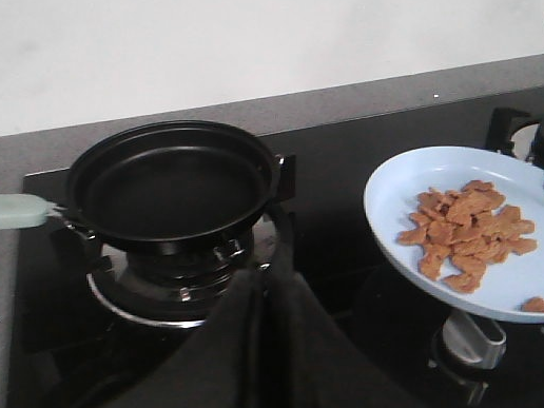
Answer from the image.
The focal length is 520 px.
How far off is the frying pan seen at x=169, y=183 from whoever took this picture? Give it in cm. Somewhere near 43.2 cm.
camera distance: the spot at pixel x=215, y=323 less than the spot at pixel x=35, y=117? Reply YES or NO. YES
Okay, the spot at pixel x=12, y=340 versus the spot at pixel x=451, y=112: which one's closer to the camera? The spot at pixel x=12, y=340, by the look of it.
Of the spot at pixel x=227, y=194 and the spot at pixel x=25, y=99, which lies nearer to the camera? The spot at pixel x=227, y=194, by the look of it.
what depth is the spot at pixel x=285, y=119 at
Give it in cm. Roughly 65.7 cm.
